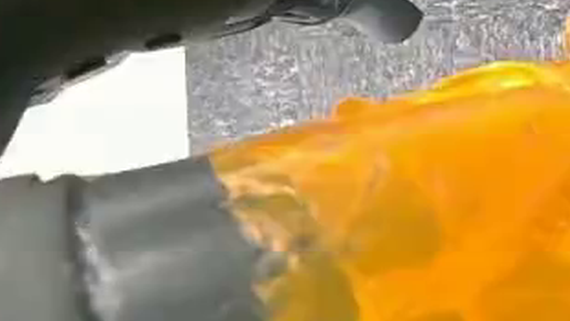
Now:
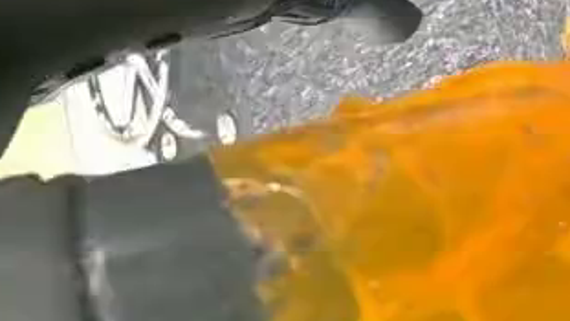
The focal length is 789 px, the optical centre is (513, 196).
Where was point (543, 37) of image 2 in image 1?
out of view
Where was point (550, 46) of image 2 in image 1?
out of view
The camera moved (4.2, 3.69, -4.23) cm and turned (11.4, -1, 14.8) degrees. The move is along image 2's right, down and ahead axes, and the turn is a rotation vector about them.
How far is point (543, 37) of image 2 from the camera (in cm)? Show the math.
Same point in image 1: out of view, so can't triangulate
Depth by eye ≈ 76.1 cm
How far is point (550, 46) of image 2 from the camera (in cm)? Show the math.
Same point in image 1: out of view, so can't triangulate
Depth by eye ≈ 75.8 cm
